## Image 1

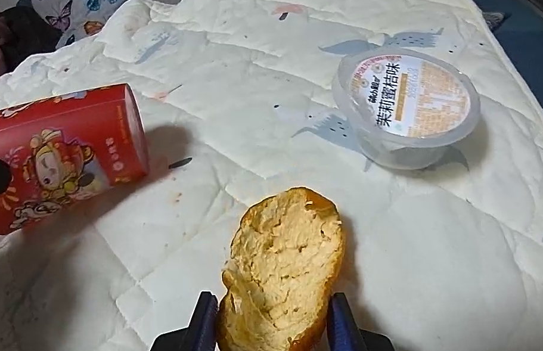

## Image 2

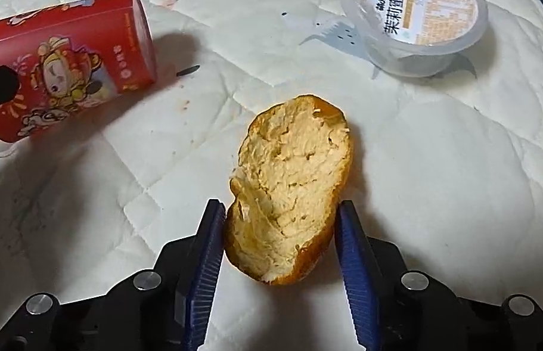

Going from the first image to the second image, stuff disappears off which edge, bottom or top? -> top
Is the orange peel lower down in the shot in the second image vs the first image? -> no
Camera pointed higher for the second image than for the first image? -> no
